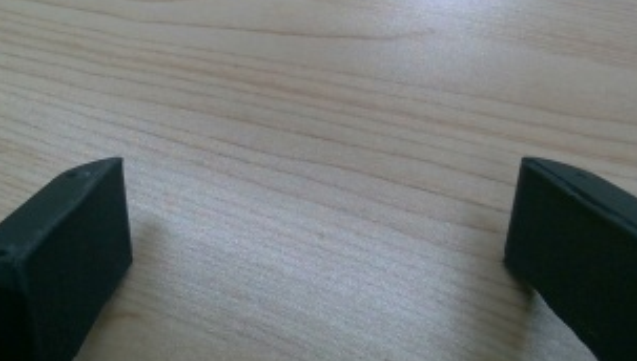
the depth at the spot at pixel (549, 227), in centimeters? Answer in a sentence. The depth is 8.1 cm.
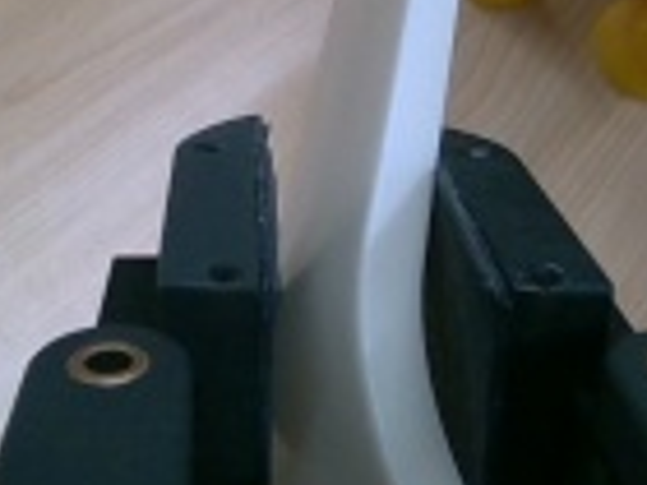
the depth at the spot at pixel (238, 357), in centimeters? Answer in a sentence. The depth is 7.8 cm.
